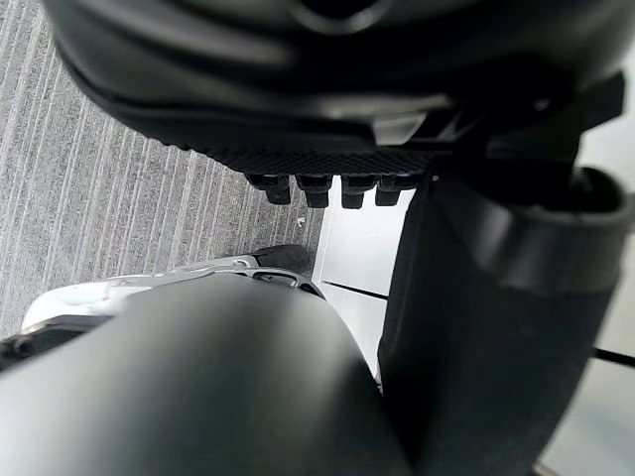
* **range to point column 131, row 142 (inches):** 22.2
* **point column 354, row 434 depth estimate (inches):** 2.4
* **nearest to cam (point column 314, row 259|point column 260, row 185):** point column 260, row 185
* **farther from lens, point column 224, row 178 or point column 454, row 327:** point column 224, row 178
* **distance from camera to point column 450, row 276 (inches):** 1.9
